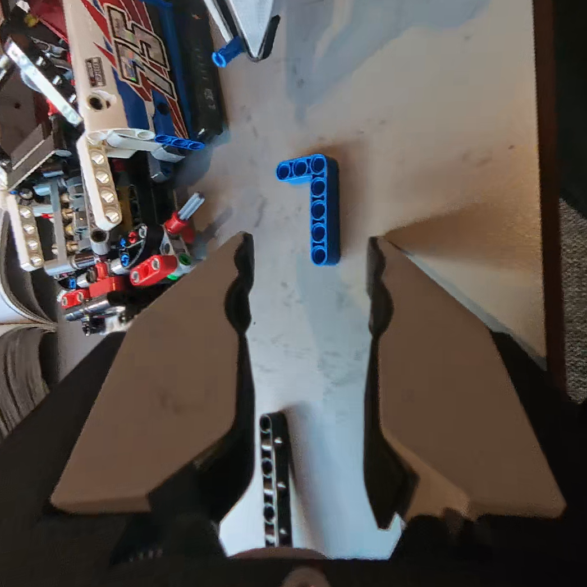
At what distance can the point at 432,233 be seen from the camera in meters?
0.141

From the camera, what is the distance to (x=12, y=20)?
0.618ft

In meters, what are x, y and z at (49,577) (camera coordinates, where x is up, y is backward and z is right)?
(-0.034, -0.057, -0.029)

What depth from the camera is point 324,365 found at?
0.169 m

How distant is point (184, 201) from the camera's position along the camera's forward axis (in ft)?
0.712

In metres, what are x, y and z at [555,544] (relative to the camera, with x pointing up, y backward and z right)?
(-0.032, -0.058, 0.034)

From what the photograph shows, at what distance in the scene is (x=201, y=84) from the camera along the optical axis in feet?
0.631

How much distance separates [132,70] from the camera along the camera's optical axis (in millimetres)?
182

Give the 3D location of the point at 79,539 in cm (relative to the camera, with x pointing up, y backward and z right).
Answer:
(-3.2, -6.1, -2.8)

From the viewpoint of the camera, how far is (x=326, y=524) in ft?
0.558

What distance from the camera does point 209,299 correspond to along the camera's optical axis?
0.338 feet

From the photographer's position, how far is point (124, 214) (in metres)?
0.206
